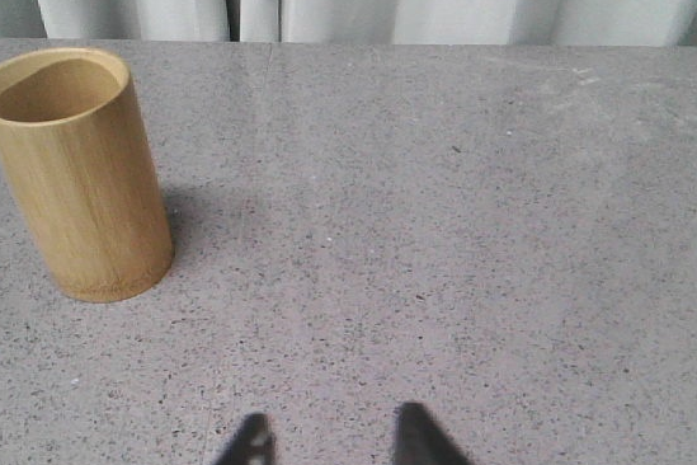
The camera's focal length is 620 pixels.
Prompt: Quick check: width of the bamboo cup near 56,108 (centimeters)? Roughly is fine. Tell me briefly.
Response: The bamboo cup near 56,108 measures 8 centimeters across.

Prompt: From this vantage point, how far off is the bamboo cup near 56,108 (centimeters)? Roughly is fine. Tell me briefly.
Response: The camera sees the bamboo cup near 56,108 at a depth of 35 centimeters.

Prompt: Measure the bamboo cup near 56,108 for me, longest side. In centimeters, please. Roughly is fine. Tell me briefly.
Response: The physical length of the bamboo cup near 56,108 comes to roughly 15 centimeters.

